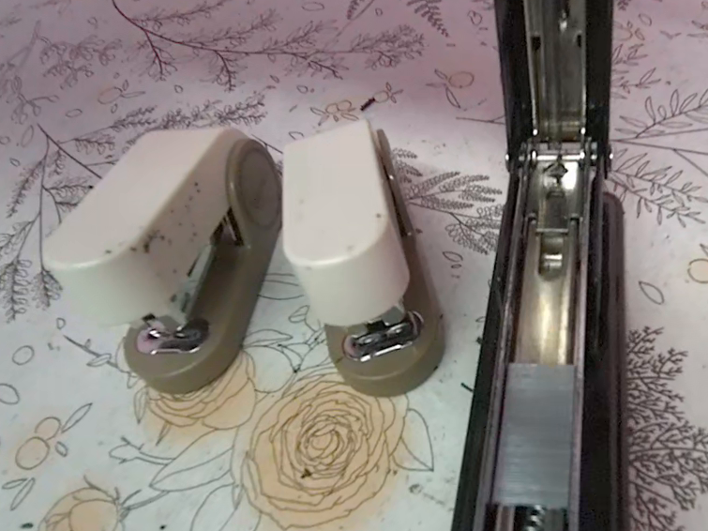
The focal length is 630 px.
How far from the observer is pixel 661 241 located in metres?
0.15

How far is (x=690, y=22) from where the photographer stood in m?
0.20

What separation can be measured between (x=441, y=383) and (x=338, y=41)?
14.9 centimetres

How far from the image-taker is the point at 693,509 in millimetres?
110

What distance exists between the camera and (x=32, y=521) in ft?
0.53

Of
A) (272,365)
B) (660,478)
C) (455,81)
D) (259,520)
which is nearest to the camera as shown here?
(660,478)

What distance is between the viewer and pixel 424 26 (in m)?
0.25

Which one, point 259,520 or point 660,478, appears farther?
point 259,520

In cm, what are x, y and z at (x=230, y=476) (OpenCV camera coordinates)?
(-2.7, 4.6, 15.2)

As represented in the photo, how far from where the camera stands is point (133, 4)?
318 millimetres

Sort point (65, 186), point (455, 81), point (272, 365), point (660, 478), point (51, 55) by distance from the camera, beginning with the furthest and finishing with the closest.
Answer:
point (51, 55), point (65, 186), point (455, 81), point (272, 365), point (660, 478)

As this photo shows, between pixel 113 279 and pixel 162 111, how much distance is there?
12.3 cm

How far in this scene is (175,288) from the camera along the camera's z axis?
6.22 inches

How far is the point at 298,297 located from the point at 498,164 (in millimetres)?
69

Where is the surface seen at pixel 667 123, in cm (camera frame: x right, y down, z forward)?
(9.3, -4.0, 17.8)

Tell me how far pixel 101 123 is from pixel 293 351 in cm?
13.6

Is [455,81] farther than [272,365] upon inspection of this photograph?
Yes

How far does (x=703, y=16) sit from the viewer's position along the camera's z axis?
0.20m

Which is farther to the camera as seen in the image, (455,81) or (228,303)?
(455,81)

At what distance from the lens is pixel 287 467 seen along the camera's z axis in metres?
0.15

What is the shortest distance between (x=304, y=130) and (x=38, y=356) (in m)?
0.10

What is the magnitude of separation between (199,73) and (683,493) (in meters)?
0.22

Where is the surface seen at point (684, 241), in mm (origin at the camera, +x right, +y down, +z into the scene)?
(85, -6, 150)
